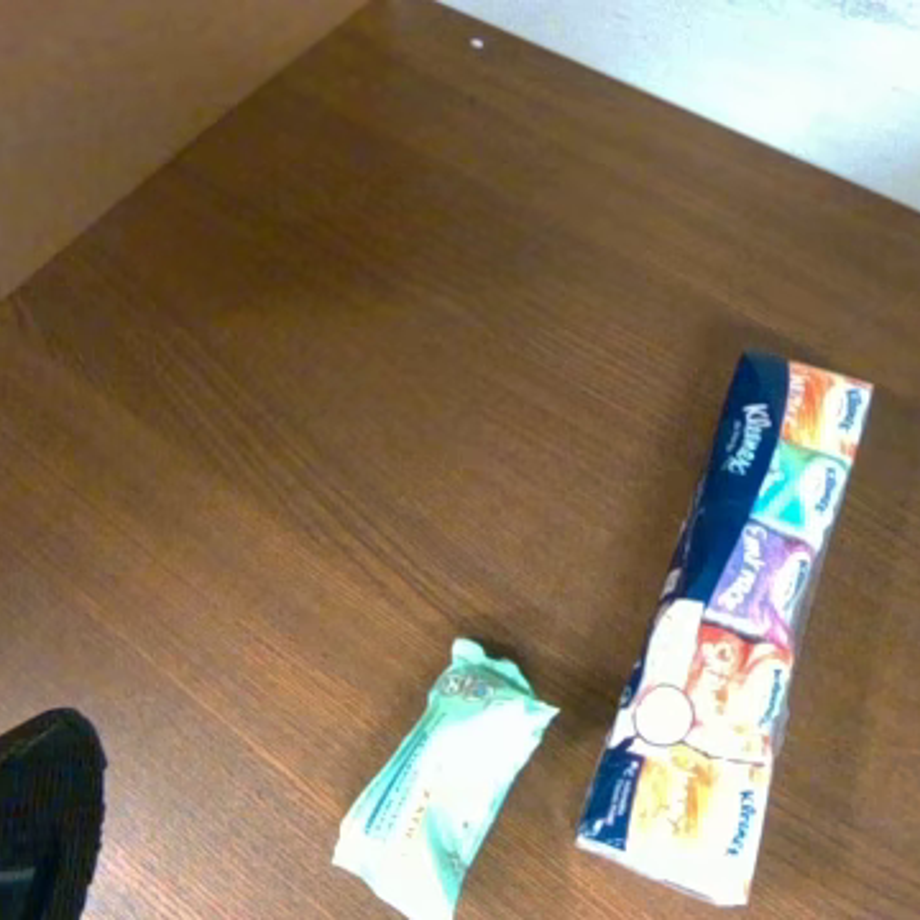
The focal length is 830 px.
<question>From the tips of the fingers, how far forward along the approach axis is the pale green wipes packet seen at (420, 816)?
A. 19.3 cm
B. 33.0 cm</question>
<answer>A. 19.3 cm</answer>
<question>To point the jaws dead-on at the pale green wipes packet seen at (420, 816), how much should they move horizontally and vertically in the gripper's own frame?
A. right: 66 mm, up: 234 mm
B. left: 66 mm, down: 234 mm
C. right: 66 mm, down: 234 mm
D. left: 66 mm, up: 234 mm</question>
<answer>B. left: 66 mm, down: 234 mm</answer>
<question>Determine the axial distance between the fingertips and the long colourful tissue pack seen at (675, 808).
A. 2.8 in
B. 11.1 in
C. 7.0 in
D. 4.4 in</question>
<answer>C. 7.0 in</answer>
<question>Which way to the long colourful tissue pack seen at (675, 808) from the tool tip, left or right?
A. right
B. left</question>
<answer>A. right</answer>
